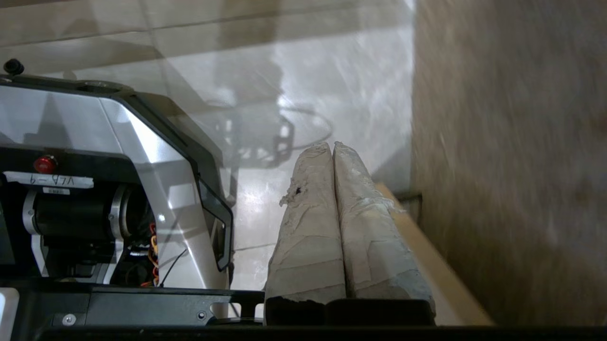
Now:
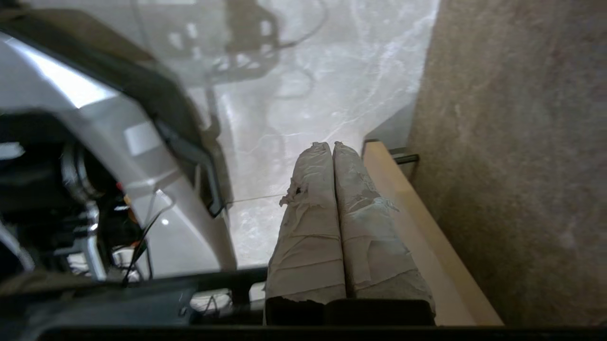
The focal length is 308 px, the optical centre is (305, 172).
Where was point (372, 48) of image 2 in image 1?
[360, 97]
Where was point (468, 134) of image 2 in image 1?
[454, 159]
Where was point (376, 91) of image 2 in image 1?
[371, 134]
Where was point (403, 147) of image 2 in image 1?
[407, 189]
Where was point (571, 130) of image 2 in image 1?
[525, 130]
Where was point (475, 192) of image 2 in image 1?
[470, 214]
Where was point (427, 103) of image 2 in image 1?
[419, 141]
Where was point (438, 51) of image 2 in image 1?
[420, 94]
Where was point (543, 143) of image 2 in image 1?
[510, 148]
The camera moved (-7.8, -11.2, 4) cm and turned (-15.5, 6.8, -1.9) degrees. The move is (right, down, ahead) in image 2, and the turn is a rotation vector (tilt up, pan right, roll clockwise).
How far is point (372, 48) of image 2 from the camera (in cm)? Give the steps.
Match in image 1: (360, 97)
Lens distortion: small
Corrected for the turn = (360, 97) rotated by (15.5, -6.8, 1.9) degrees = (331, 3)
Shift in y = 3 - 48 = -45 px
Pixels from centre = 3 - 172 = -169 px
Depth = (focal length · move down - pixels from centre · move ahead) / shift = (308 · (-11.2) - (-169) · 4) / (-45) = (-3449.6 - (-676)) / (-45) = -2773.6 / (-45) = 61.6 cm
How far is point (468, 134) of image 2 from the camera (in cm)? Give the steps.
Match in image 1: (454, 159)
Lens distortion: small
Corrected for the turn = (454, 159) rotated by (15.5, -6.8, 1.9) degrees = (418, 80)
Shift in y = 80 - 134 = -54 px
Pixels from centre = 80 - 172 = -92 px
Depth = (focal length · move down - pixels from centre · move ahead) / shift = (308 · (-11.2) - (-92) · 4) / (-54) = (-3449.6 - (-368)) / (-54) = -3081.6 / (-54) = 57.1 cm
